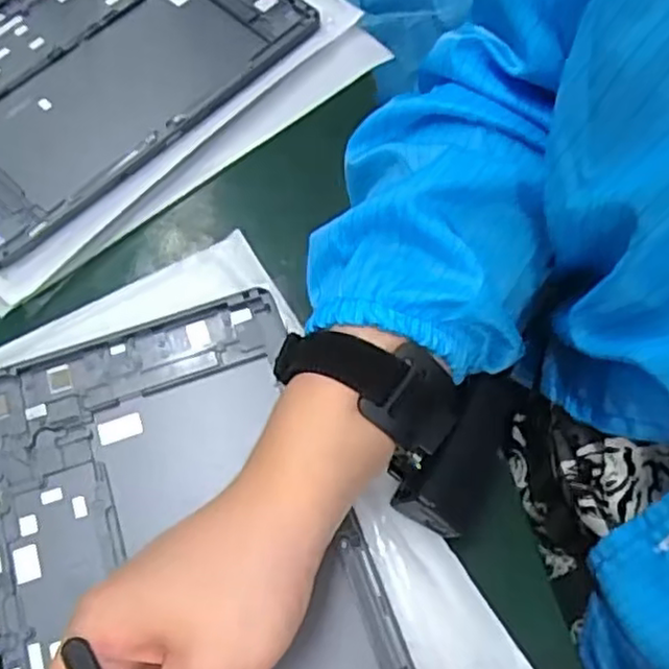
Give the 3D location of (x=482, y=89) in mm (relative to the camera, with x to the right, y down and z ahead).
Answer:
(63, -105, 314)

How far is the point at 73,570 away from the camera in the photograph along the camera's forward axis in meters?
0.314

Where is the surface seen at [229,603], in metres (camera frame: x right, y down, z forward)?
(-0.036, 0.092, 0.239)

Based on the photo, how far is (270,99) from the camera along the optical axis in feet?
1.445

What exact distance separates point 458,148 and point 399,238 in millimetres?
43

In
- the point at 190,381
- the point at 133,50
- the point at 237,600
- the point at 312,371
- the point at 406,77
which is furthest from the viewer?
the point at 406,77

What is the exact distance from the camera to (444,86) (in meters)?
0.327

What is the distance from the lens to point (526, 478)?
1.368 feet

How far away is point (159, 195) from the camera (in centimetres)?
40.9

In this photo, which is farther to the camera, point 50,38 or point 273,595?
point 50,38

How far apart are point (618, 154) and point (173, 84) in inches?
12.22

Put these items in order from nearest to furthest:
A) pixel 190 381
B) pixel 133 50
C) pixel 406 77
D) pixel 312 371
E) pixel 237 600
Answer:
pixel 237 600 → pixel 312 371 → pixel 190 381 → pixel 133 50 → pixel 406 77

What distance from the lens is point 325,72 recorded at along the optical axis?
45.5 centimetres

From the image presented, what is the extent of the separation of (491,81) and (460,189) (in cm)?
5.7

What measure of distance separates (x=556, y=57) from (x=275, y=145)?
19.3 cm

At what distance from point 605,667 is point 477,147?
0.878ft

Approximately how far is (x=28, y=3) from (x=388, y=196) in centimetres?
33.4

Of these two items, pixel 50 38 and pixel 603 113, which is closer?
pixel 603 113

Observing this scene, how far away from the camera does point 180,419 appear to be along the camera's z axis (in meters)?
0.348

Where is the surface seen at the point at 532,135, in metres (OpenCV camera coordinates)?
(0.083, -0.084, 0.311)

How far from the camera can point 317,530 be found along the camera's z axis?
0.255 m

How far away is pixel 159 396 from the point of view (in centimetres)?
35.2

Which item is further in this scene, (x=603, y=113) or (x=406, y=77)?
(x=406, y=77)
